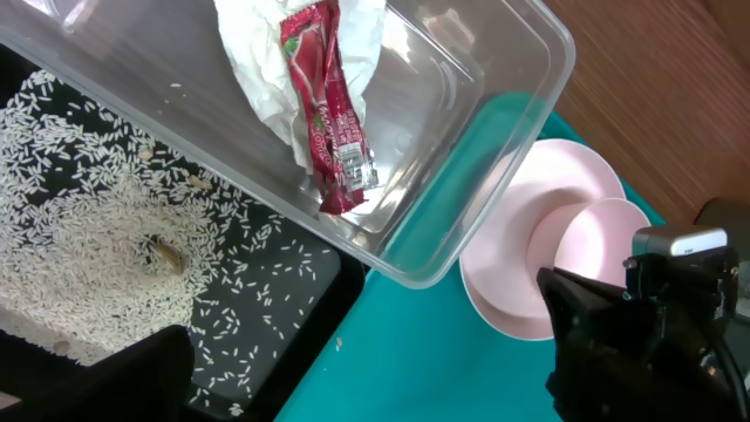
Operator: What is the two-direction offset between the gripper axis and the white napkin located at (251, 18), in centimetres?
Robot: 7.9 cm to the left, 7.7 cm up
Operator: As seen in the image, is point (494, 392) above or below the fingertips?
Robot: below
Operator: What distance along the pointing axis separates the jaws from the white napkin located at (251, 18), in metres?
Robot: 0.196 m
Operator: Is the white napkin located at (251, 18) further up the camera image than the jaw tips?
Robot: yes
